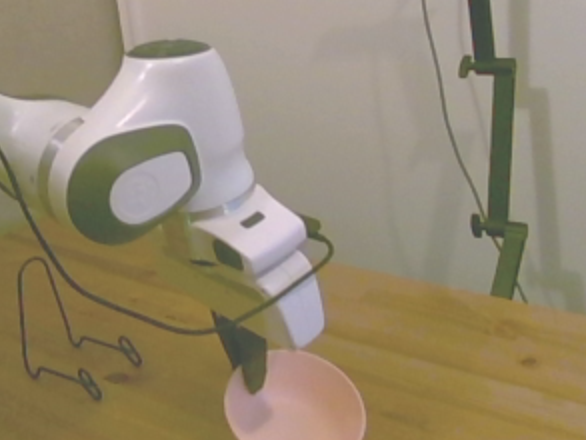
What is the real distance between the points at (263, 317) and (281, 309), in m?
0.038
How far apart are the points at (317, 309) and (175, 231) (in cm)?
13.1
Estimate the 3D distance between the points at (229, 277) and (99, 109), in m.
0.193
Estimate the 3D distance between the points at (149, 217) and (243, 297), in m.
0.137
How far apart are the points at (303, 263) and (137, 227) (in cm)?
14.4
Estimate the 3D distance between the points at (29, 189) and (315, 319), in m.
0.250
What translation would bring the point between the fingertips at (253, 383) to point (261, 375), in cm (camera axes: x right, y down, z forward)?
0.7, -1.0, -0.8
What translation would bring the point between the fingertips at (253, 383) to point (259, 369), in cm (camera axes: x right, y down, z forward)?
0.4, -1.8, -1.4
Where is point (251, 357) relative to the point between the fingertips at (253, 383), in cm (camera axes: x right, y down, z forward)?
-0.4, -3.4, -2.9
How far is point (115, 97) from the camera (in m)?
0.585
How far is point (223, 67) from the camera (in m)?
0.616
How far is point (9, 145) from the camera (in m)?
0.631
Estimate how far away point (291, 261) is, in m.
0.623
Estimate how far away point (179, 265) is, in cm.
72.5
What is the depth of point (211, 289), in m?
0.695
